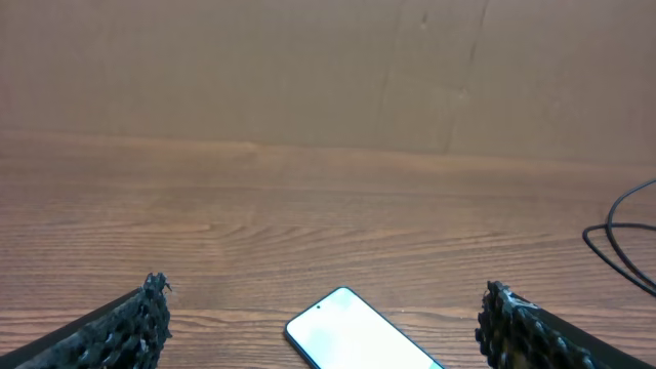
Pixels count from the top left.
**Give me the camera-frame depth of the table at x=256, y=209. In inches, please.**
17.0 in

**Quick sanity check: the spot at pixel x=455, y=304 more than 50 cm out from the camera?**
no

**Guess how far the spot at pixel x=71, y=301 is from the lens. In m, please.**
0.284 m

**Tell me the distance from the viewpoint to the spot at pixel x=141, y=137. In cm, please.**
58.5 cm

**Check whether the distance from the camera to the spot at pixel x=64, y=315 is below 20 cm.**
no

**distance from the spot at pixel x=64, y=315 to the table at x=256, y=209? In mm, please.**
216 mm

